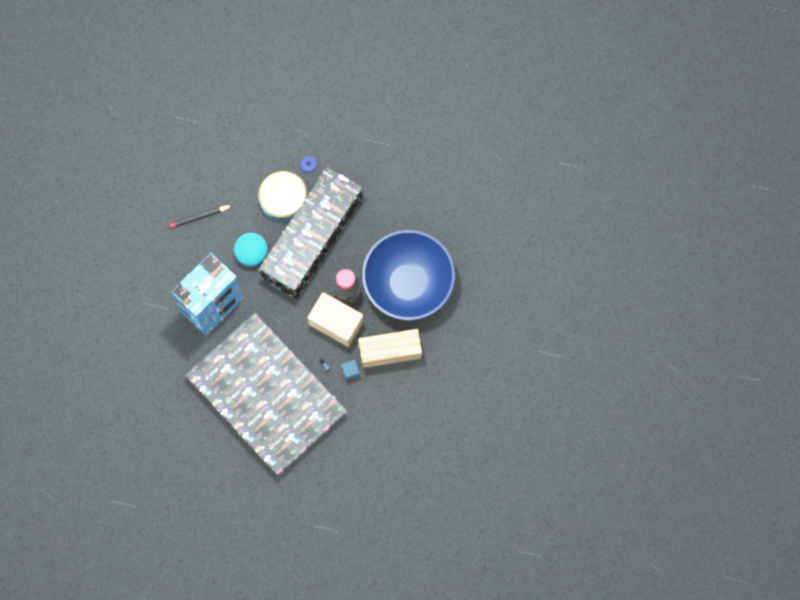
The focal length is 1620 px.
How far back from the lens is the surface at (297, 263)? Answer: ~2.78 m
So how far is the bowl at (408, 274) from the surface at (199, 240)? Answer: ~0.37 m
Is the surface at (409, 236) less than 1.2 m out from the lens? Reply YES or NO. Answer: NO
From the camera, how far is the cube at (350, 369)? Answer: ~2.78 m
